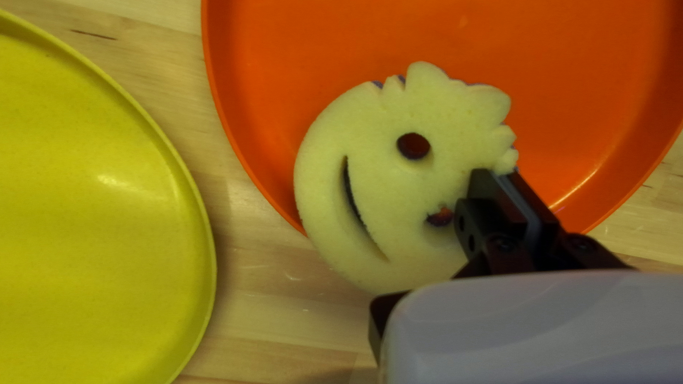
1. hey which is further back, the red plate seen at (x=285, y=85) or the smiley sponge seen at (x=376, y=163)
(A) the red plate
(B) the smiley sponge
(A) the red plate
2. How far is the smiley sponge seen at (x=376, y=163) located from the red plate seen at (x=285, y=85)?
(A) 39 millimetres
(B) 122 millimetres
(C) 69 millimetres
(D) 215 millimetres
(C) 69 millimetres
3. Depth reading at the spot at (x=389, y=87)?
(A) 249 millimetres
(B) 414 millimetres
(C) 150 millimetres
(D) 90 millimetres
(C) 150 millimetres
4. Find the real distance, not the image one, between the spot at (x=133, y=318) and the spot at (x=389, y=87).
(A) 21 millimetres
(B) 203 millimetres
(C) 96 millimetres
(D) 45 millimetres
(B) 203 millimetres
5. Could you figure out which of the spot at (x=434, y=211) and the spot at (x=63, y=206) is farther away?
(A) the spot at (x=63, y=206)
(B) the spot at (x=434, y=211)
(A) the spot at (x=63, y=206)
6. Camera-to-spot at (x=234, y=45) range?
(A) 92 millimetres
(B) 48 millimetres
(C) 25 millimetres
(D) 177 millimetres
(D) 177 millimetres
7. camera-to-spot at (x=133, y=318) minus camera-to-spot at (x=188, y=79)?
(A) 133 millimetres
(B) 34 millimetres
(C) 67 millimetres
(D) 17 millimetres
(B) 34 millimetres
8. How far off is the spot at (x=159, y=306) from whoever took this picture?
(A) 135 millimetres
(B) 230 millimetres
(B) 230 millimetres
